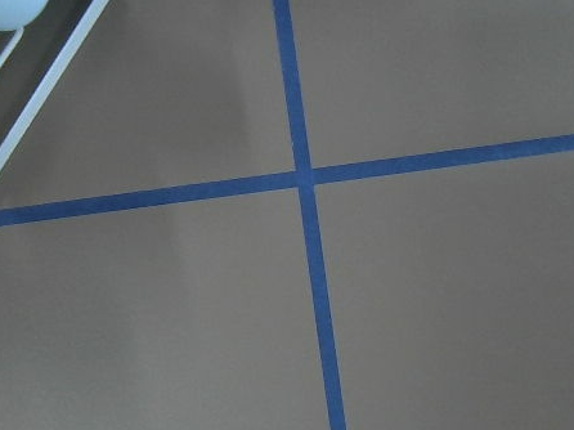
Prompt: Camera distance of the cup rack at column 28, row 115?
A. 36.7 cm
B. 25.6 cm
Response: A. 36.7 cm

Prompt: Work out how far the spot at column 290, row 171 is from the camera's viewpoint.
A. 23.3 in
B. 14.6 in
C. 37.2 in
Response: B. 14.6 in

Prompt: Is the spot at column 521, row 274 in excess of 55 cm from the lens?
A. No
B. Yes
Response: A. No

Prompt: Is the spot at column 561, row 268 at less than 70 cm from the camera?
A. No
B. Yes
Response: B. Yes

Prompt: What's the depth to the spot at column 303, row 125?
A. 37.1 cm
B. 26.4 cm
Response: A. 37.1 cm

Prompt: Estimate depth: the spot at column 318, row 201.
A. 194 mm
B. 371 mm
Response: B. 371 mm

